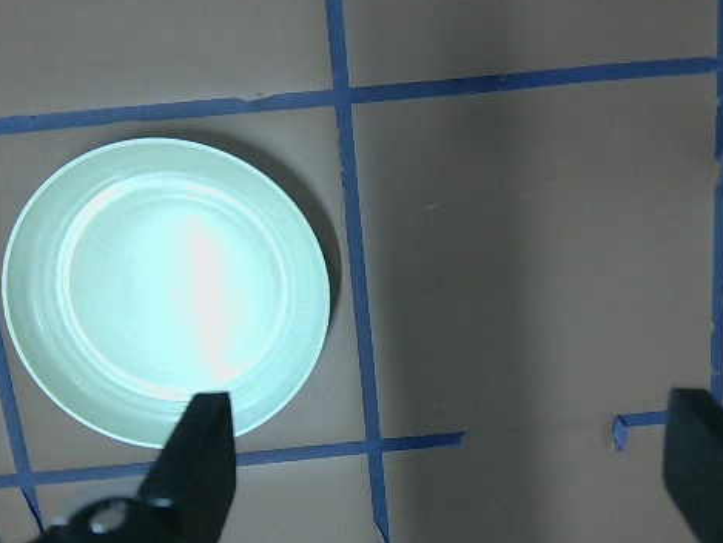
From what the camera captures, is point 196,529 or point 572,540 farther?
point 572,540

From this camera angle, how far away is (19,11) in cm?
42.4

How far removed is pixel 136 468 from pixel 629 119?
39.8 centimetres

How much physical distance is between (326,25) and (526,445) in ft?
1.009

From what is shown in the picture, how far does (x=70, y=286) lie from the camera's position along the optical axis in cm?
46.4

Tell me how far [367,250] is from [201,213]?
0.348 ft

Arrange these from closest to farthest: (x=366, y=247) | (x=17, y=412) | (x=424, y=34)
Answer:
(x=424, y=34) < (x=366, y=247) < (x=17, y=412)

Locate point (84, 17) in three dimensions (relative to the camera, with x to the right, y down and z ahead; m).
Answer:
(-0.163, -0.149, 0.424)

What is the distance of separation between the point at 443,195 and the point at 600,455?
0.216 meters

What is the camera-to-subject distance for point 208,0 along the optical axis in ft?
1.381

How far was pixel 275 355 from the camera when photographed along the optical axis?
0.472 m

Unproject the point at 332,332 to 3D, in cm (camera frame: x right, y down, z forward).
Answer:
(-1.9, 4.0, 47.7)

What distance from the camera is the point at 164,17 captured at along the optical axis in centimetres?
42.4

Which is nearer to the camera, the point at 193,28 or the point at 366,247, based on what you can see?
the point at 193,28

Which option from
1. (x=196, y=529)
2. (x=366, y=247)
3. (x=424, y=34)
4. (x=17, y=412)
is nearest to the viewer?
(x=196, y=529)

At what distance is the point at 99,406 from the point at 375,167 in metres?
0.235

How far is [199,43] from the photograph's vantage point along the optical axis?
16.83 inches

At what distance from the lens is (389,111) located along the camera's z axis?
1.437ft

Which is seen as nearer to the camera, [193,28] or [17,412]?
[193,28]

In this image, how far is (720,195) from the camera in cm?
45.2

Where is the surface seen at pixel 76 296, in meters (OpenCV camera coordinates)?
(-0.180, 0.016, 0.466)

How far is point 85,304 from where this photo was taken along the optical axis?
0.467 metres

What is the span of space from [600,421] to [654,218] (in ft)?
0.476
